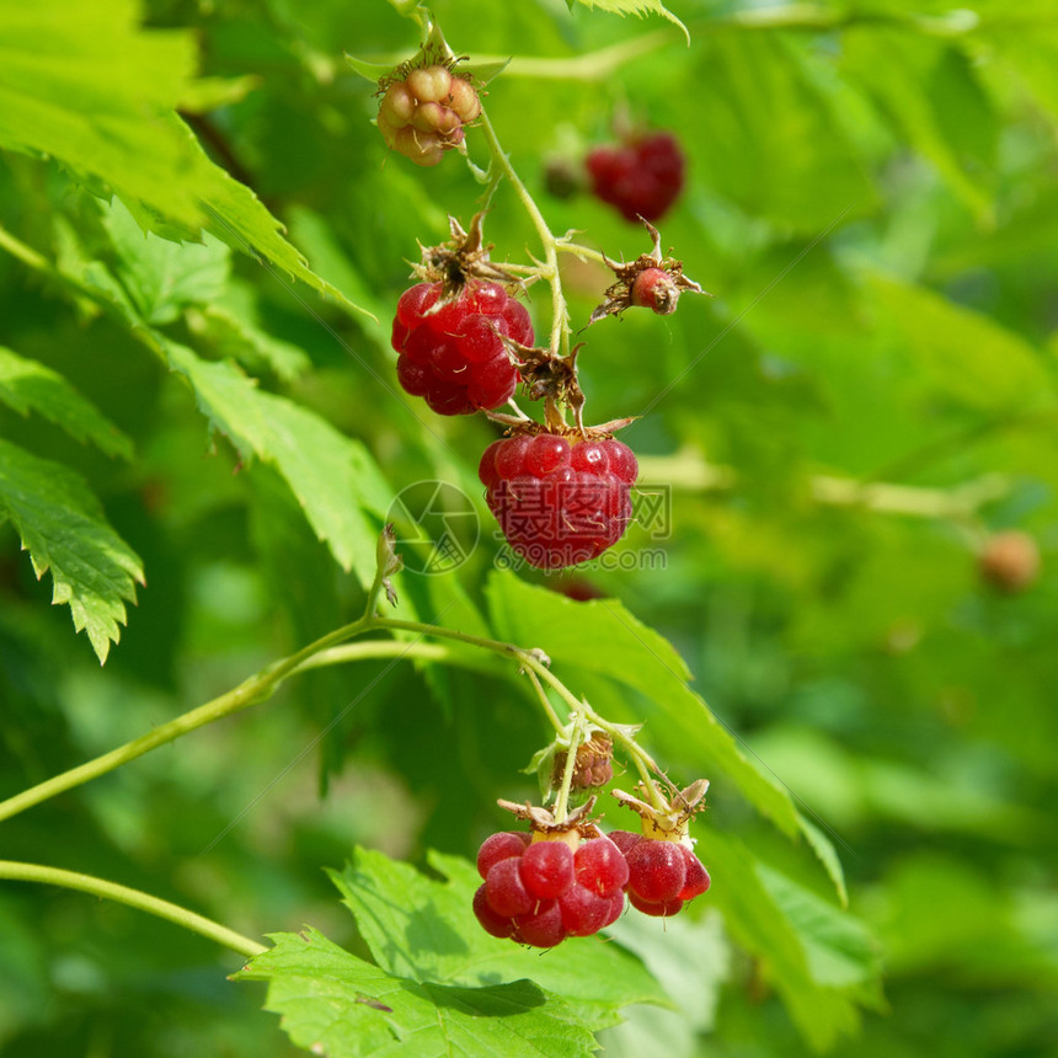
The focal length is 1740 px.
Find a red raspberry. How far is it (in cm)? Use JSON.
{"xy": [559, 496], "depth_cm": 18.6}
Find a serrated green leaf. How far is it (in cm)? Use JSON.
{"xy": [469, 952], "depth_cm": 21.7}
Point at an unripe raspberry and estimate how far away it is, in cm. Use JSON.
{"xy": [427, 113], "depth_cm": 18.7}
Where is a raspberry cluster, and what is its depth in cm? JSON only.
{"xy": [580, 882], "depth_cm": 18.4}
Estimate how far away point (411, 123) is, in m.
0.188
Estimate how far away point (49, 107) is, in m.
0.160
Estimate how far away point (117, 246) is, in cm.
23.7
